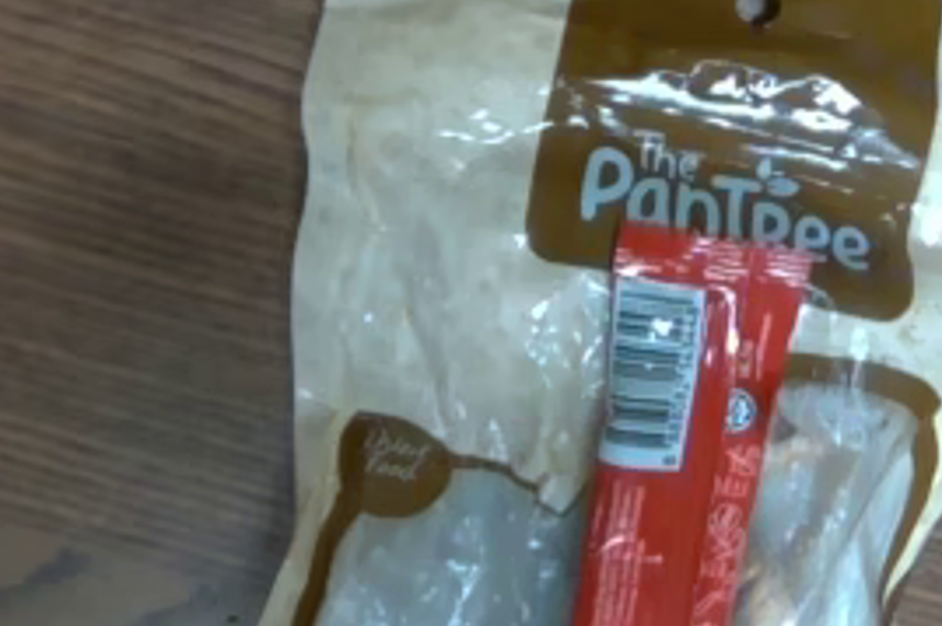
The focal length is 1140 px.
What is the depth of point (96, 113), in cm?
22.1
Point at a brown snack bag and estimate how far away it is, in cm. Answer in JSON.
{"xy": [576, 75], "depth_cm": 20.1}
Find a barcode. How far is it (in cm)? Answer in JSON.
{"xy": [660, 309], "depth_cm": 19.5}
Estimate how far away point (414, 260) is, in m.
0.20
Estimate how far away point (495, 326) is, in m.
0.20
